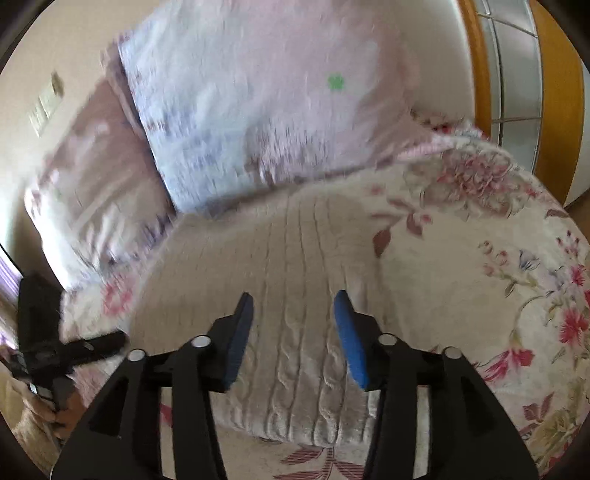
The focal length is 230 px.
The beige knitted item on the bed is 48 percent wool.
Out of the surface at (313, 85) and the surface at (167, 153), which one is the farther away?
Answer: The more distant is the surface at (167, 153).
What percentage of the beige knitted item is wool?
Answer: 48 percent
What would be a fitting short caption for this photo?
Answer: Gripper over a floral bed
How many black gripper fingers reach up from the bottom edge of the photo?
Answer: Two black gripper fingers reach up from the bottom edge.
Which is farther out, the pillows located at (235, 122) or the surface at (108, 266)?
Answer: Looks like the surface at (108, 266).
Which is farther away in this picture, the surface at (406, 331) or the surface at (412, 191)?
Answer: That would be the surface at (412, 191).
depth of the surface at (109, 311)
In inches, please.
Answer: Around 10.7 inches.
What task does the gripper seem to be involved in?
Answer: It seems to be handling or folding a knitted item laid on a bed.
